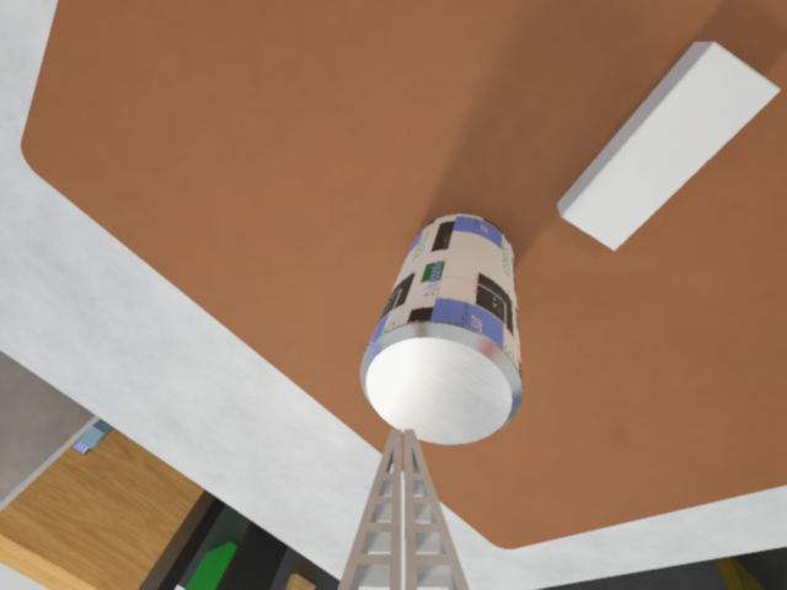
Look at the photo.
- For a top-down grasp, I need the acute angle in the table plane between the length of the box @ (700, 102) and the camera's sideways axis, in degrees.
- About 62 deg.
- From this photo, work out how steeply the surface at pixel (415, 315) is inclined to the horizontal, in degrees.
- About 90 deg.
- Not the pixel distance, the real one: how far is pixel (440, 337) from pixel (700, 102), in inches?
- About 6.1 inches.
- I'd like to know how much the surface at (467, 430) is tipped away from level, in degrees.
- About 0 deg.
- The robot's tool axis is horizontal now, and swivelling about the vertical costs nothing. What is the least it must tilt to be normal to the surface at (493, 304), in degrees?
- About 0 deg.
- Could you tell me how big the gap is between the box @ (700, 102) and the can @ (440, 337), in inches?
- About 1.3 inches.
